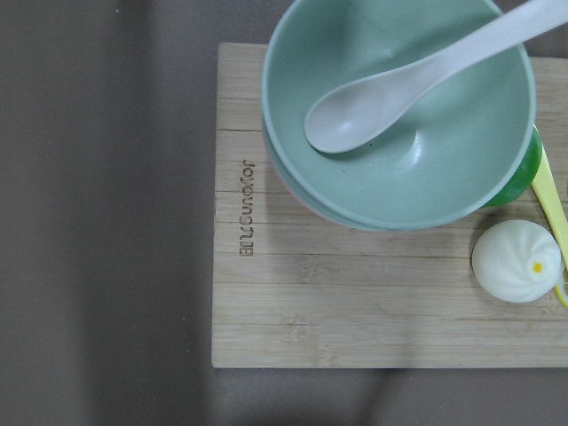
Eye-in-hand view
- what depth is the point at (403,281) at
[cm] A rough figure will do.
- I'd estimate 31 cm.
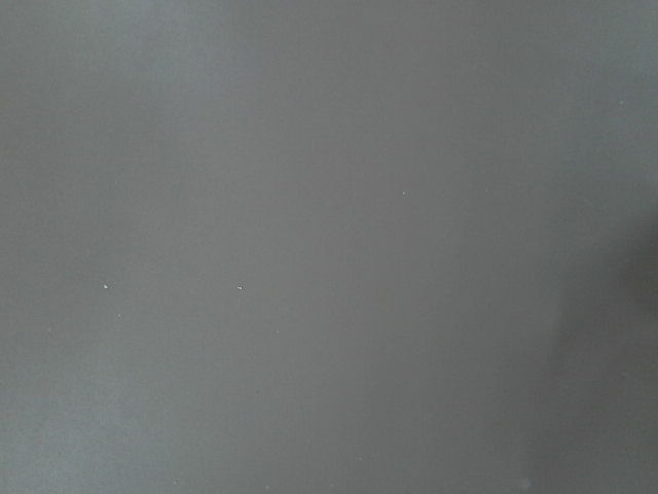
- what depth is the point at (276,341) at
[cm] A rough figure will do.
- I'd estimate 38 cm.
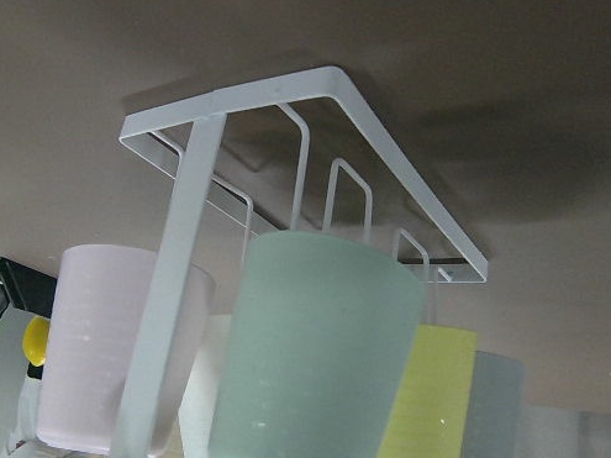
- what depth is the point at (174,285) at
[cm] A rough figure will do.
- I'd estimate 23 cm.
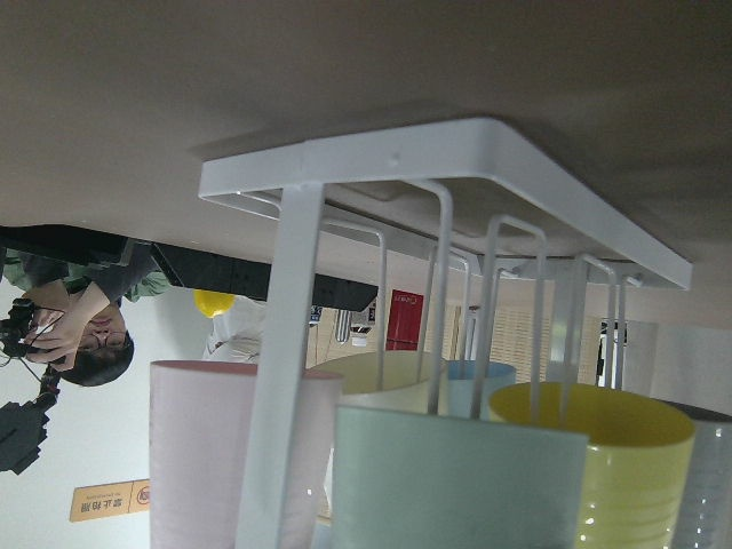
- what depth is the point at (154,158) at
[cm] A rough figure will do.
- I'd estimate 21 cm.
